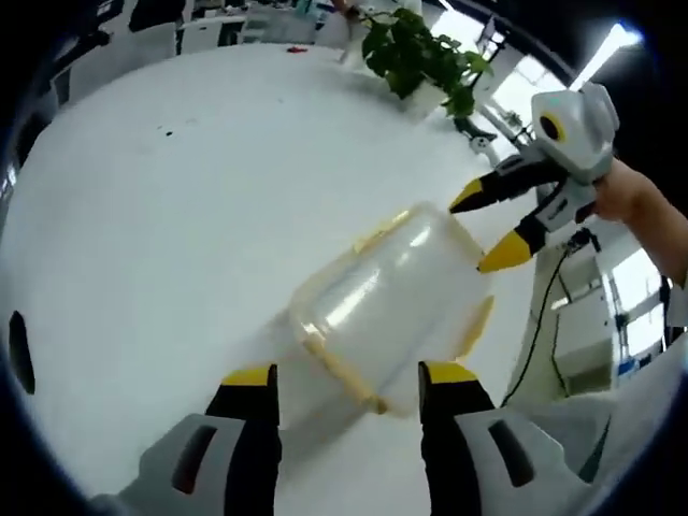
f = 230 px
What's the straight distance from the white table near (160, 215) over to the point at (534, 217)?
0.35 meters
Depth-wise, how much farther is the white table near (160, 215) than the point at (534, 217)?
0.03 meters
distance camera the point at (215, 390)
0.13 meters
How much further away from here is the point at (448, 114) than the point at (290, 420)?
0.39 meters
